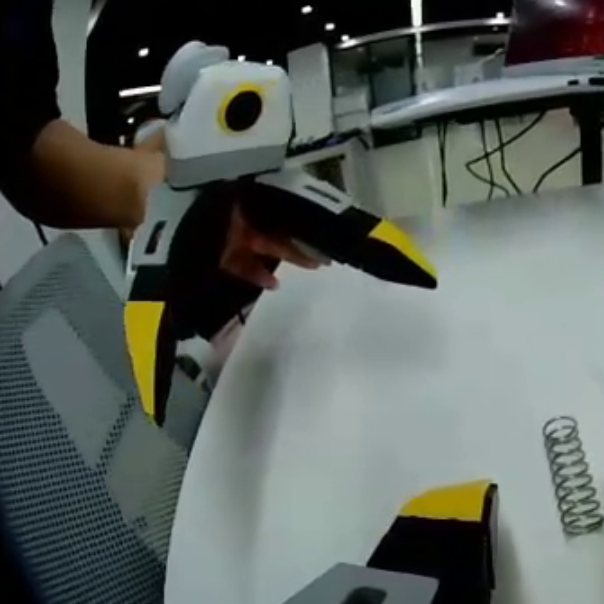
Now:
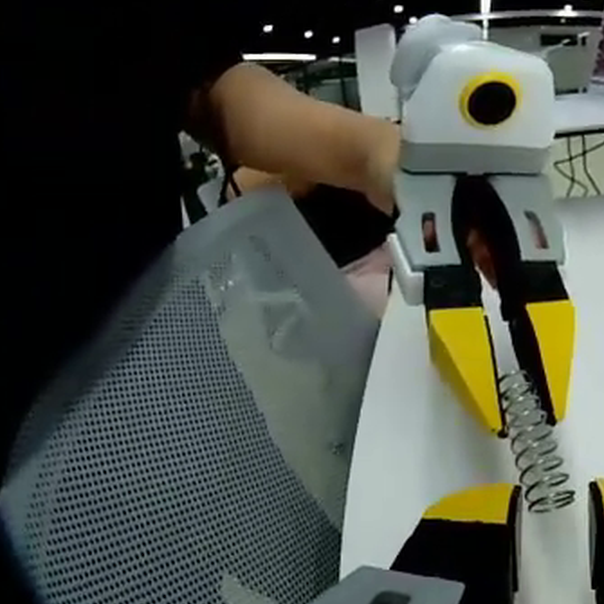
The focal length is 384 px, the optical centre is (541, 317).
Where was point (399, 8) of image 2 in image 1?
[330, 25]
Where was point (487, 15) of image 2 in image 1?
[420, 28]
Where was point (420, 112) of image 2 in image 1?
moved
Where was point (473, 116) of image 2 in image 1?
moved
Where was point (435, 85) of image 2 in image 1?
moved
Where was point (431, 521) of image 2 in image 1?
on the gripper
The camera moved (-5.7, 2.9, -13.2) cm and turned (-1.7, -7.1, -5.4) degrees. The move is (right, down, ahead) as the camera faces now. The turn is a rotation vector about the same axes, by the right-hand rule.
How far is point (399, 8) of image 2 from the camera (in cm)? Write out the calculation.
In image 1: (330, 25)
Lens distortion: too large to triangulate
Depth ≈ 395.5 cm
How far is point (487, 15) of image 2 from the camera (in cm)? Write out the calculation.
In image 1: (420, 28)
Lens distortion: too large to triangulate
Depth ≈ 438.2 cm
